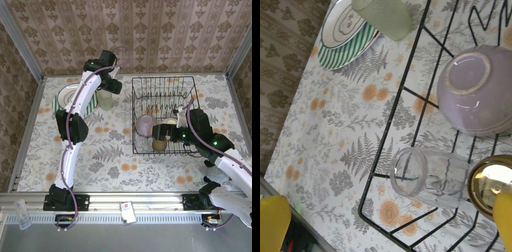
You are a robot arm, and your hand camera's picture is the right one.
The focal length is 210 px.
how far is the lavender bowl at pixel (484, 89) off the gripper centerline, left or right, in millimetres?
Right: 99 millimetres.
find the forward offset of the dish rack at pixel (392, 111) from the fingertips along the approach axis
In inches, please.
Approx. 6.4 inches.
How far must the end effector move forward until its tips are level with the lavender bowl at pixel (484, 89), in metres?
Approx. 0.137 metres.
